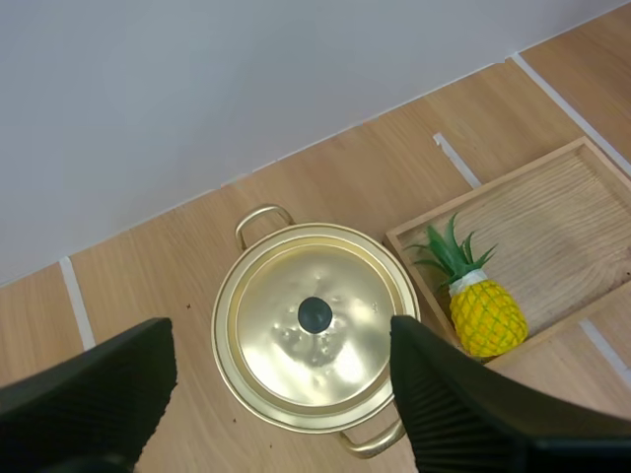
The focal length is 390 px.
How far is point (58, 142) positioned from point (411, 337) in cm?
31.5

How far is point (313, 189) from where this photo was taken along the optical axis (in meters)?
0.446

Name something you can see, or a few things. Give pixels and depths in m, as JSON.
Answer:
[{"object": "lid", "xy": [354, 339], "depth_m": 0.308}]

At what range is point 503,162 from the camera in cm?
44.8

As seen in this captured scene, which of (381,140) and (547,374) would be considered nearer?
(547,374)

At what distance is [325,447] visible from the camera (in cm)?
34.3

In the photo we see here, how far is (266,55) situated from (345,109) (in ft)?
0.464

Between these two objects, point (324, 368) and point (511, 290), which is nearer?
point (324, 368)

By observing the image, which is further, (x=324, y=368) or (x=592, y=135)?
(x=592, y=135)

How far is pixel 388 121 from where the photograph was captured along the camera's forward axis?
0.478 metres

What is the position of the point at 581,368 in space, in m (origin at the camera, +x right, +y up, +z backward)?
(0.245, -0.126, -0.359)

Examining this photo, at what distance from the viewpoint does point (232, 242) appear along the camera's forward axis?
424 millimetres

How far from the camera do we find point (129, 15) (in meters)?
0.238

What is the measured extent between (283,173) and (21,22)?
275 millimetres

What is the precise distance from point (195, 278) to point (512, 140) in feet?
1.317

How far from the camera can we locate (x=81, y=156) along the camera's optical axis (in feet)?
1.034

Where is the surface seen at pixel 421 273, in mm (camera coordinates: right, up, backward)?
(100, -39, -390)

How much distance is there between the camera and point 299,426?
28.6 cm
